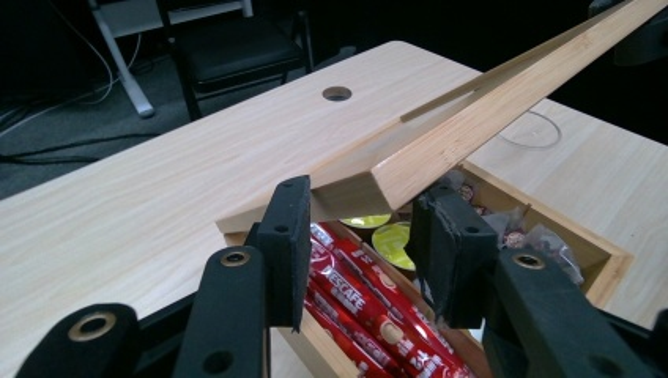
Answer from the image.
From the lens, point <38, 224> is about 14.9 inches away.
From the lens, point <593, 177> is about 16.9 inches away.
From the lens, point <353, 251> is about 10.3 inches away.
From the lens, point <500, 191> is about 12.4 inches away.
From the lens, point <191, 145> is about 18.8 inches away.
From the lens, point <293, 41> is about 48.2 inches away.
